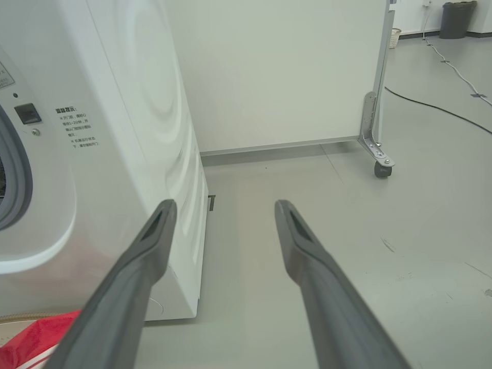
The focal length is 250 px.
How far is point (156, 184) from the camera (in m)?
0.352
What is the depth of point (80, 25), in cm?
21.4
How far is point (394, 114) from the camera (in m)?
1.090
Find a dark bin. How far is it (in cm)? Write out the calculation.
Position in the image: (460, 22)
Edge pixels: (442, 17), (470, 21)
Size in the image = sqrt((470 - 442)^2 + (21 - 17)^2) = 28 px
Physical size: about 21.1 cm
Distance = focal length * physical size / size in the image = 250 * 21.1 / 28 = 188.4 cm
